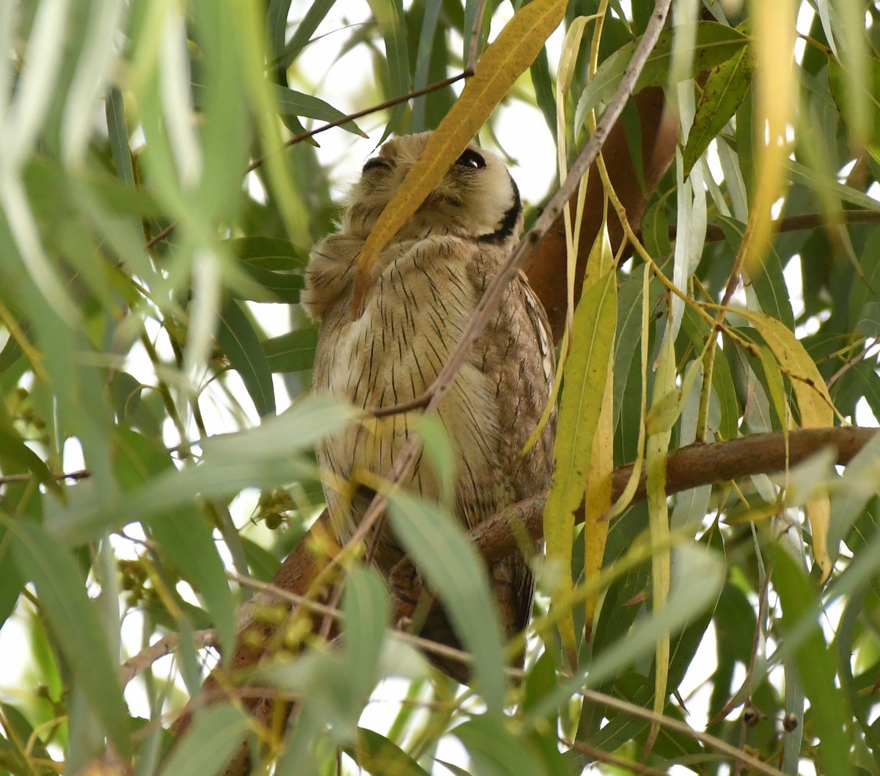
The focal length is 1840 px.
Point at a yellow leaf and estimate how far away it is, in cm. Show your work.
Location: (659, 520)
Edge pixels: (648, 746), (666, 334)
Span in pixels = √((666 - 648)² + (746 - 334)²) = 412 px
Actual span ≈ 13.7 cm
Depth = focal length · actual span / span in pixels = 1840 · 13.7 / 412 = 61.2 cm
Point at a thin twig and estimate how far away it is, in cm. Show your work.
Location: (338, 124)
Edge pixels: (145, 246), (472, 69)
Span in pixels = √((472 - 145)² + (246 - 69)²) = 372 px
Actual span ≈ 12.5 cm
Depth = focal length · actual span / span in pixels = 1840 · 12.5 / 372 = 61.8 cm
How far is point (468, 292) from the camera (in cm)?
85.3
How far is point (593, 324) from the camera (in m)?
0.606
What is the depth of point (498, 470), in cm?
86.6
